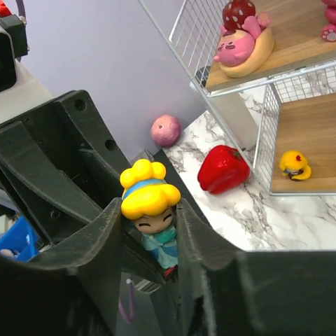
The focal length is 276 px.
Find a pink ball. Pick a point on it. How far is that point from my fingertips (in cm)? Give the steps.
Where the fingertips would meet: at (151, 205), depth ≈ 14.9 cm
Pink ball: at (165, 129), depth ≈ 63.9 cm
Forward = object depth - fingertip depth = 63.9 - 14.9 = 49.0 cm
Right of the fingertips ≈ 1.4 cm
Down from the fingertips ≈ -11.3 cm
Distance = √(forward² + right² + down²) = √(49.0² + 1.4² + (-11.3)²) = 50.3 cm
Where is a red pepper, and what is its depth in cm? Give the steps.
Pixel: (223, 169)
Edges: (199, 184), (241, 156)
Size in pixels = √((241 - 199)² + (184 - 156)²) = 50 px
Actual size ≈ 9.0 cm
Distance from the camera = focal length · actual size / size in pixels = 276 · 9.0 / 50 = 49.7 cm
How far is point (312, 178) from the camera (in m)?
0.420
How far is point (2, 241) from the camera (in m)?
0.748
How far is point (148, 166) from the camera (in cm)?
13.3
